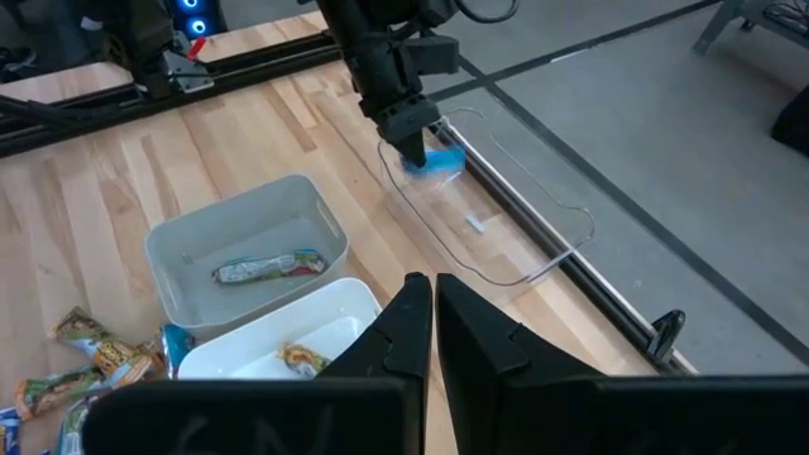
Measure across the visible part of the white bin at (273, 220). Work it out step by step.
True size ~ 20.1 cm
Edge pixels: (158, 292), (335, 221)
Size in pixels = sqrt((335 - 158)**2 + (292 - 221)**2) = 191 px
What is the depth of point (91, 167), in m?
0.604
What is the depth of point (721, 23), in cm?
252.0
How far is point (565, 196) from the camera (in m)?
1.808
